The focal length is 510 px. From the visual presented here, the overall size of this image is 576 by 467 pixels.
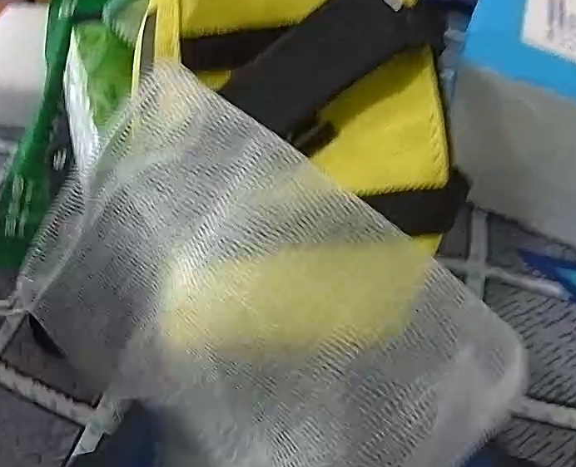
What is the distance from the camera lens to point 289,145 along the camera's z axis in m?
0.110

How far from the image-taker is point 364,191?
0.109m

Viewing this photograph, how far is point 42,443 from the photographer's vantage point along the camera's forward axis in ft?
0.385

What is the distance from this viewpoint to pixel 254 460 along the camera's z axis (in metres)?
0.104

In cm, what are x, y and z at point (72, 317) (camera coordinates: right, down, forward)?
(-5.5, 2.0, 12.1)

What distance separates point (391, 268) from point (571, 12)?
0.437 feet

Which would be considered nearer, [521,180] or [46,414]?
[46,414]

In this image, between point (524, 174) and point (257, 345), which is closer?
point (257, 345)

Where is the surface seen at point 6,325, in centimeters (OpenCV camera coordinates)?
(-8.7, 2.7, 14.0)

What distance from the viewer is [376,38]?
10.8 cm

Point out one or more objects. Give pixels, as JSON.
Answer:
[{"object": "white mesh bag", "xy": [285, 341]}]

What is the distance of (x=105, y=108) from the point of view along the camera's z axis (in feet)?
0.422

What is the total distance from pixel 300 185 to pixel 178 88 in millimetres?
39

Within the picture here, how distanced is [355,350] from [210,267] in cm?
3.6

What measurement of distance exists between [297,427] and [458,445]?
34 mm

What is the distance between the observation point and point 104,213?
11.7 centimetres

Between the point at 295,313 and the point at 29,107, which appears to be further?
the point at 29,107

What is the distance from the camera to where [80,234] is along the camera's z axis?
119 millimetres
